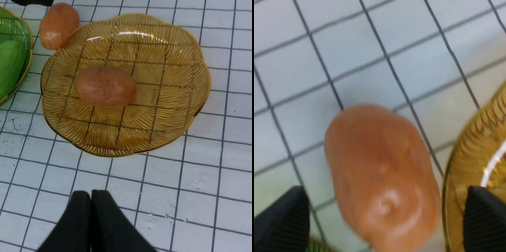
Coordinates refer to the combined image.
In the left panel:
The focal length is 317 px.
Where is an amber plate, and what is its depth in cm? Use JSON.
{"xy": [185, 87], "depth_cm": 48.2}
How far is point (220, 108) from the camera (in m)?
0.462
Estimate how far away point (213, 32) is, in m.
0.519
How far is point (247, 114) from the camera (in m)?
0.450
